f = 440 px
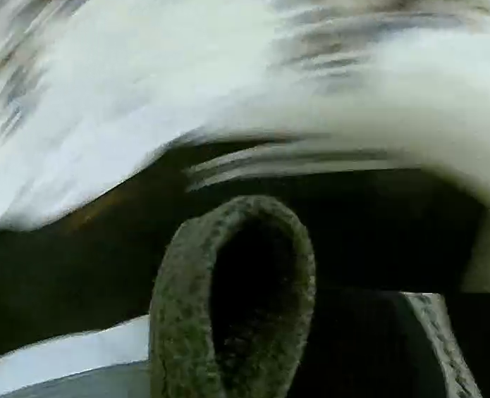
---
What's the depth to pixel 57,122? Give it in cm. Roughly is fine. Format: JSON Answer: {"result_cm": 28}
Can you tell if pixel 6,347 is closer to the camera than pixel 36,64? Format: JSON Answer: {"result": true}
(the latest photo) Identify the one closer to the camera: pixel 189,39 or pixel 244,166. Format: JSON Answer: {"result": "pixel 244,166"}
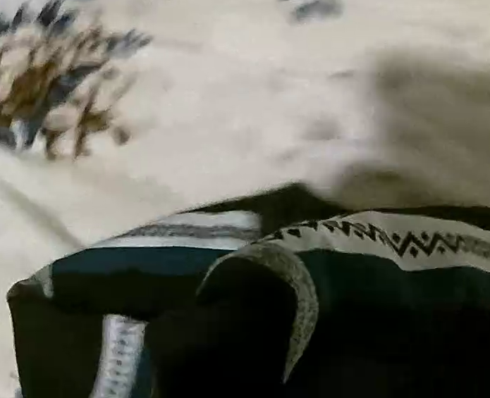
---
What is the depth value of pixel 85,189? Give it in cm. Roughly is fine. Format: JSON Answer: {"result_cm": 25}
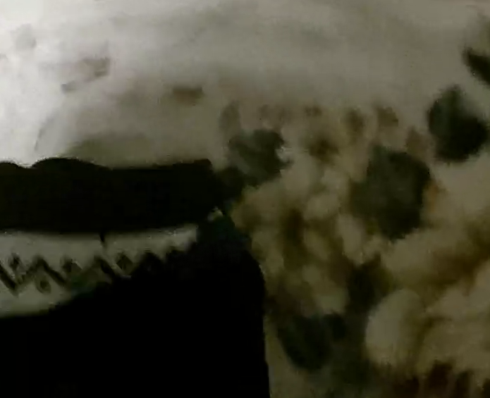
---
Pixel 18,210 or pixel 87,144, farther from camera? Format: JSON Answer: {"result": "pixel 87,144"}
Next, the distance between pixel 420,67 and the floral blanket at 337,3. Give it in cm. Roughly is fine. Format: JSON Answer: {"result_cm": 3}
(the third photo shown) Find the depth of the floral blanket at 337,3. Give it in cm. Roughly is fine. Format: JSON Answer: {"result_cm": 12}
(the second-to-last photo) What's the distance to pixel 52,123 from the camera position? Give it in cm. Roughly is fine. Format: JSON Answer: {"result_cm": 27}
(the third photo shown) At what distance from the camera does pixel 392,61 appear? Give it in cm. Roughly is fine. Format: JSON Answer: {"result_cm": 12}
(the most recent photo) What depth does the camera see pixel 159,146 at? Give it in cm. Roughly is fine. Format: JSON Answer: {"result_cm": 14}
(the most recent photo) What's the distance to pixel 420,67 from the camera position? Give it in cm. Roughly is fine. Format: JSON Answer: {"result_cm": 11}
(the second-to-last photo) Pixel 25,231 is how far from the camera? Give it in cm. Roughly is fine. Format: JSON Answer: {"result_cm": 26}
